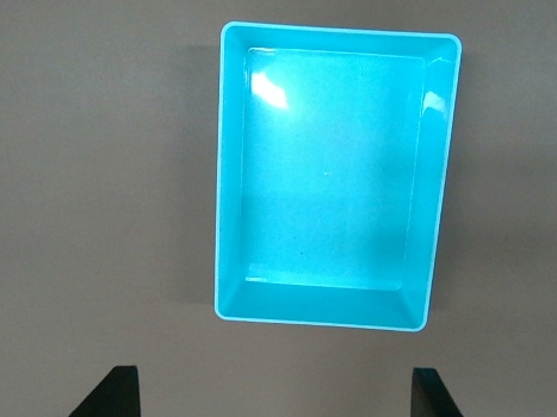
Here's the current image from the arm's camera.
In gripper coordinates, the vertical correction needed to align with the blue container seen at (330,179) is 3.0 in up.
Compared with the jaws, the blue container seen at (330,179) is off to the right.
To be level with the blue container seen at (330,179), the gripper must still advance 17.2 in.
